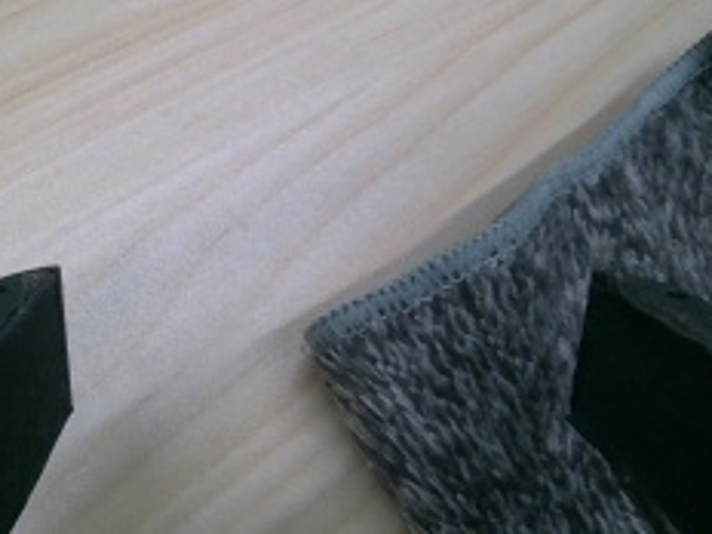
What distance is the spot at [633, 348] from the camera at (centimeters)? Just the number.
8.6
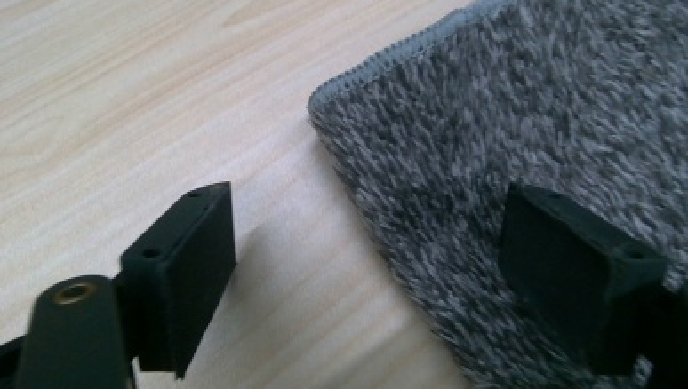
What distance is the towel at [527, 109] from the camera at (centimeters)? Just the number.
10.7
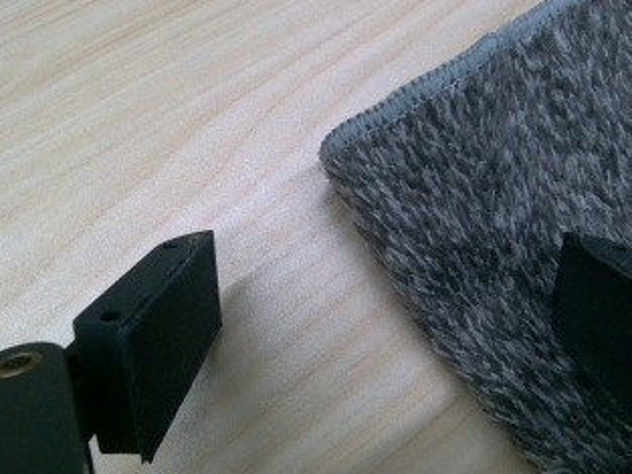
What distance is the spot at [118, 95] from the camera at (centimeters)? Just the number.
13.6
